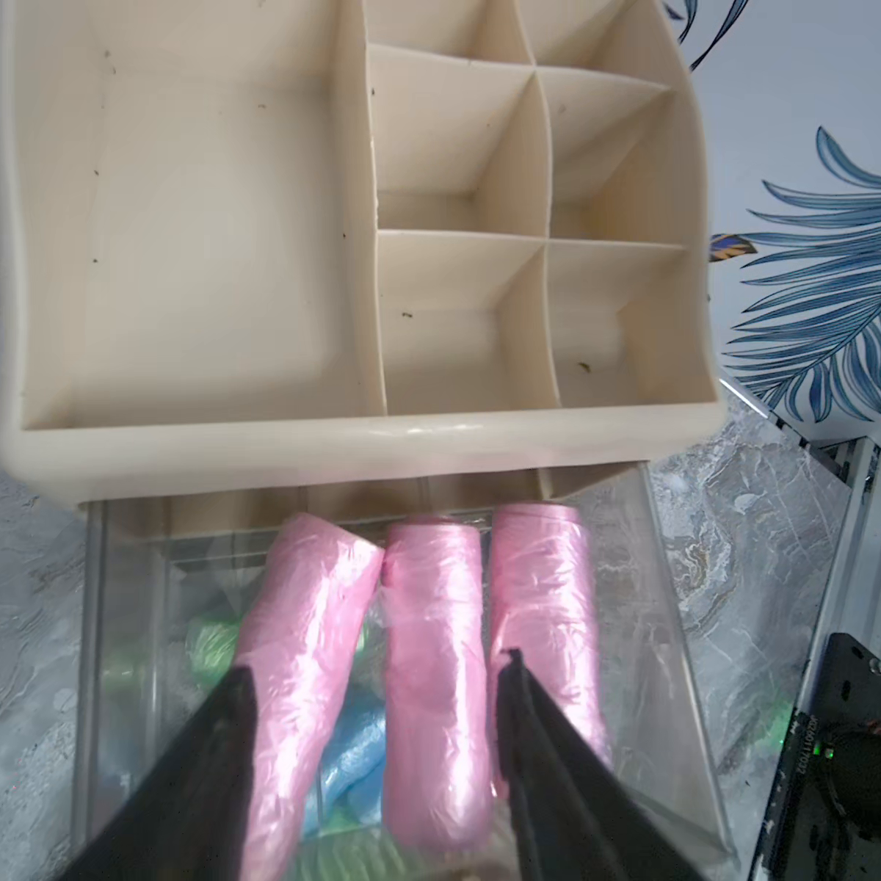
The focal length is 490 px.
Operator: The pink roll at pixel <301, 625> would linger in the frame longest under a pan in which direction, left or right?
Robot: Left
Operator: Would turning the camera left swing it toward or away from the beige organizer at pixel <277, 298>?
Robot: Toward
